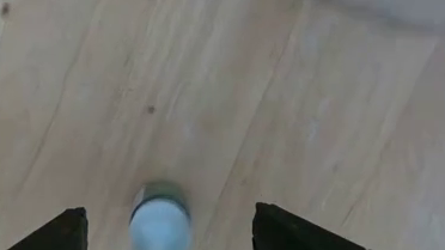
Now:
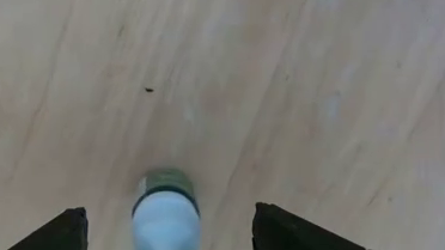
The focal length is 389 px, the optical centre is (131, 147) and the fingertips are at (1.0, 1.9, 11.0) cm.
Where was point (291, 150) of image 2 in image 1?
[276, 167]
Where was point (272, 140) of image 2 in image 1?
[259, 158]
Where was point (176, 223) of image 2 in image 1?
[171, 229]
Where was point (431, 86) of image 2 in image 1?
[396, 116]
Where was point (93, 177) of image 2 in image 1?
[97, 186]
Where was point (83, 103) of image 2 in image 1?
[91, 119]
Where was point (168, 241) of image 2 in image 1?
[163, 245]
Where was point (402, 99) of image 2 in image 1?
[372, 127]
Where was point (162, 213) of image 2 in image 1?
[158, 219]
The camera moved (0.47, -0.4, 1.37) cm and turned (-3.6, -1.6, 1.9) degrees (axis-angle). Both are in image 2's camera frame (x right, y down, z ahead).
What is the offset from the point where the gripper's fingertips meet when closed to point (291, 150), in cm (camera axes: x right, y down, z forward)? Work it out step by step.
In image 1: (276, 167)
Lens distortion: small
With the camera's turn undone = (276, 167) rotated by (3.6, 1.6, -1.9) degrees = (289, 138)
Shift in y = 138 - 150 = -12 px
Pixels from centre = 138 - 147 = -9 px
Depth = (focal length · move down - pixels from centre · move ahead) / shift = (389 · (-0.4) - (-9) · 1.37) / (-12) = (-155.6 - (-12.33)) / (-12) = -143.27 / (-12) = 11.9 cm
Right of the camera = (x - centre x) · depth / focal length = (291 - 131) · 11.9 / 389 = 4.9 cm
Down from the camera = (y - centre y) · depth / focal length = (150 - 147) · 11.9 / 389 = 0.1 cm
Offset = (right, down, depth) - fingertips = (4.9, 0.1, 11.9) - (1.0, 1.9, 11.0) = (3.9, -1.8, 0.9) cm
Between the fingers? no
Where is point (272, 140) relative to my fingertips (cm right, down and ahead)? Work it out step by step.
In image 1: (259, 158)
Lens distortion: small
With the camera's turn undone = (259, 158) rotated by (3.6, 1.6, -1.9) degrees = (271, 129)
Shift in y = 129 - 140 = -11 px
Pixels from centre = 129 - 147 = -18 px
Depth = (focal length · move down - pixels from centre · move ahead) / shift = (389 · (-0.4) - (-18) · 1.37) / (-11) = (-155.6 - (-24.66)) / (-11) = -130.94 / (-11) = 11.9 cm
Right of the camera = (x - centre x) · depth / focal length = (272 - 131) · 11.9 / 389 = 4.3 cm
Down from the camera = (y - centre y) · depth / focal length = (140 - 147) · 11.9 / 389 = -0.2 cm
Offset = (right, down, depth) - fingertips = (4.3, -0.2, 11.9) - (1.0, 1.9, 11.0) = (3.3, -2.1, 0.9) cm
Between the fingers? no
